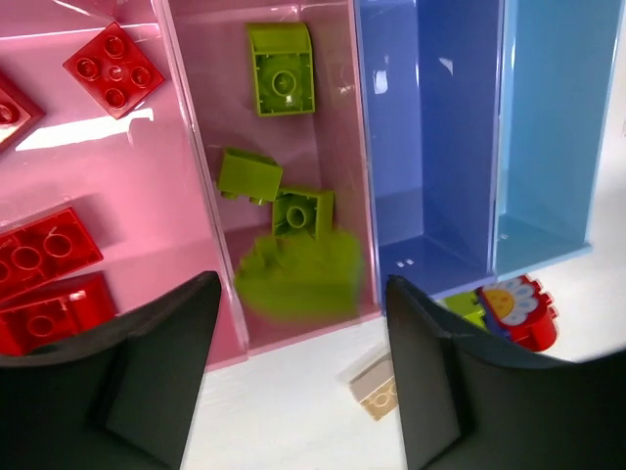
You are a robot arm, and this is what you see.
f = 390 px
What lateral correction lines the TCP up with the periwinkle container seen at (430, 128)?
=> right: 8.1 centimetres
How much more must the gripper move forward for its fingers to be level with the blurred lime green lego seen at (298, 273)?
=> 3.4 centimetres
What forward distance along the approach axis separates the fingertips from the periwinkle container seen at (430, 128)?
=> 13.1 centimetres
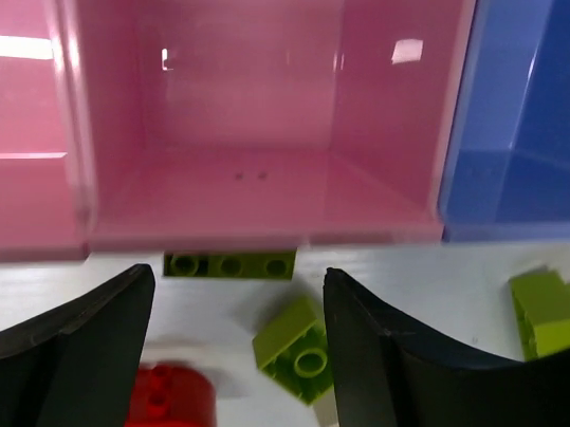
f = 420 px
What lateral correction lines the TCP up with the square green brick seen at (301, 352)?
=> right: 2.7 centimetres
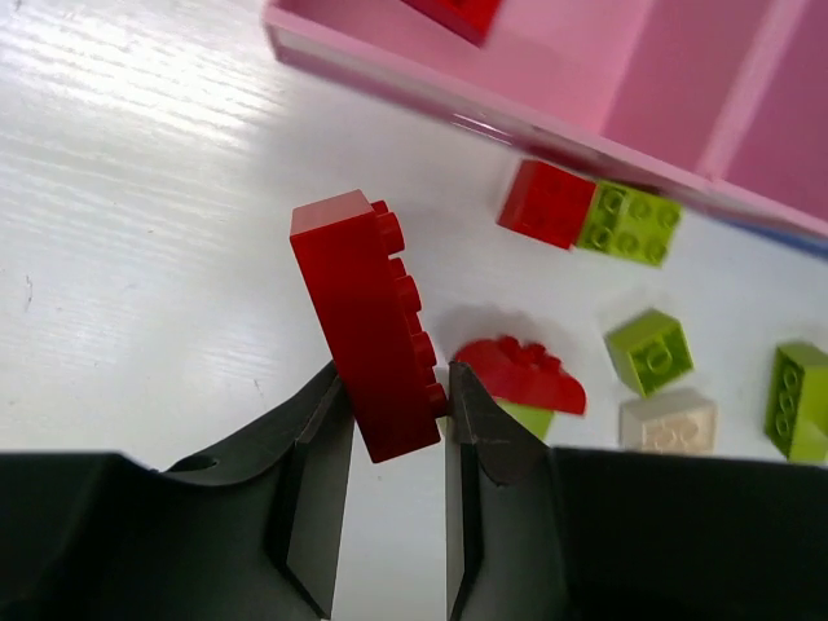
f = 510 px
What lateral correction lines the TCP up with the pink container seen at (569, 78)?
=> right: 7.3 centimetres
